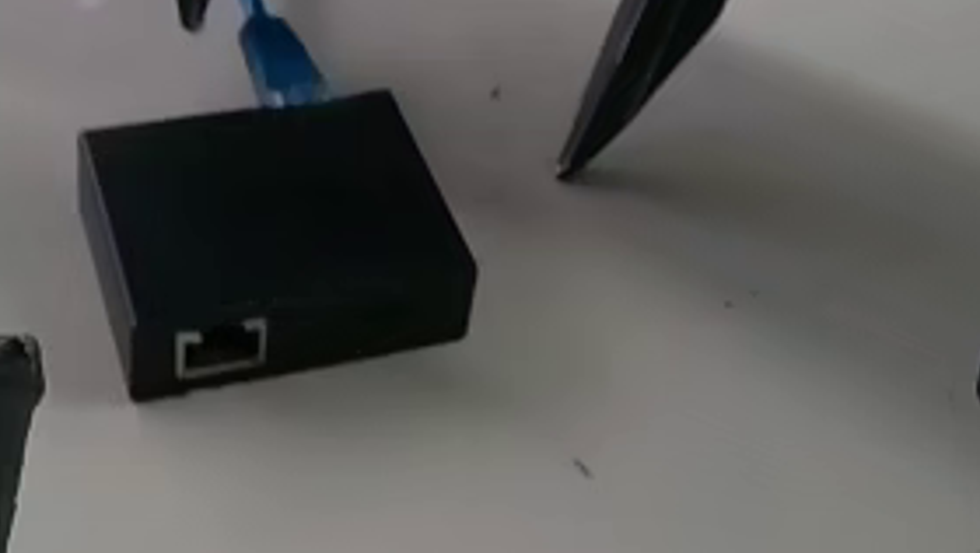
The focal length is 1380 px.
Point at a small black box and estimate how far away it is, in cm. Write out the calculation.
Location: (267, 243)
Edge pixels: (100, 269), (447, 204)
Apparent size = √((447 - 100)² + (269 - 204)²) = 353 px
Physical size ≈ 5.4 cm
Depth = focal length × physical size / apparent size = 1380 × 5.4 / 353 = 21.1 cm
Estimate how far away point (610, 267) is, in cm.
22.6
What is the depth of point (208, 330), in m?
0.20
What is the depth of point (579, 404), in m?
0.21
